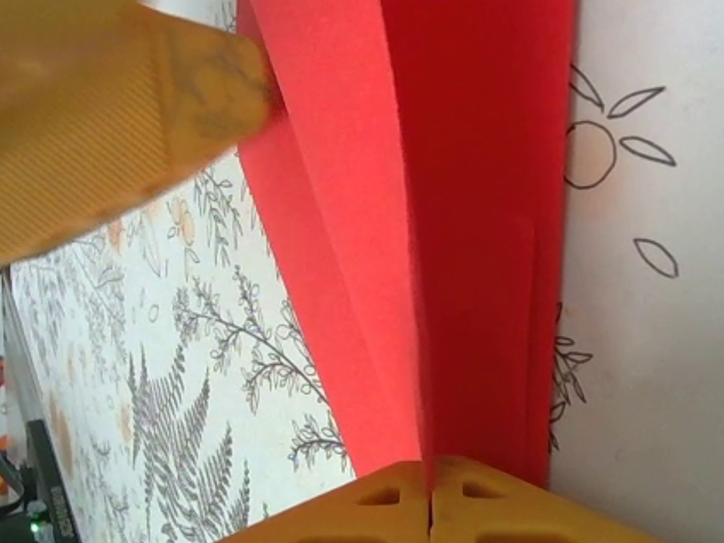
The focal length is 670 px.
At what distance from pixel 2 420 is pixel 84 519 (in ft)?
1.337

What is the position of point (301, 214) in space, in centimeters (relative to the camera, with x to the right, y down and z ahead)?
(-1.1, -1.1, 13.0)

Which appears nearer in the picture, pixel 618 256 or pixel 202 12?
pixel 618 256

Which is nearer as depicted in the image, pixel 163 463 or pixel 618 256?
pixel 618 256

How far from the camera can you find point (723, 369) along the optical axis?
0.208ft

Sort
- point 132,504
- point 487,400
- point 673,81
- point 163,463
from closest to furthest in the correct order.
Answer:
1. point 673,81
2. point 487,400
3. point 163,463
4. point 132,504

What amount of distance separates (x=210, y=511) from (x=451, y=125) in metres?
0.159

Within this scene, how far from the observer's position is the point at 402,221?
0.097m

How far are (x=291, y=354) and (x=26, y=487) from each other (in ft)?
1.339

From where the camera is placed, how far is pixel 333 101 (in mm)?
106

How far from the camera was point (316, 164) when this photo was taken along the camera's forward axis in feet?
0.373

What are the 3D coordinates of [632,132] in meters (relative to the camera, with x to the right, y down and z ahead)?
(0.029, -0.015, 0.069)

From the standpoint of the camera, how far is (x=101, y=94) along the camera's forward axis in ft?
0.394

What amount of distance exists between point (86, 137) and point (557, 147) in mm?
83

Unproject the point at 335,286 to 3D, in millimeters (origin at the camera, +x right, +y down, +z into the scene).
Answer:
(-5, 3, 123)

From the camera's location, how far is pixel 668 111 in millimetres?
65

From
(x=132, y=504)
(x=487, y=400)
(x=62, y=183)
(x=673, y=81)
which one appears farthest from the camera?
(x=132, y=504)

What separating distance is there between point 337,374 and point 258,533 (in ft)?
0.176

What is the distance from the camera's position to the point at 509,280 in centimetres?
8.1

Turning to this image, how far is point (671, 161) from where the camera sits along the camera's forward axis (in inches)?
2.59

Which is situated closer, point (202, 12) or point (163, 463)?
point (202, 12)

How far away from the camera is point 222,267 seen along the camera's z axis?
176 millimetres

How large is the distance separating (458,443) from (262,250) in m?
0.080
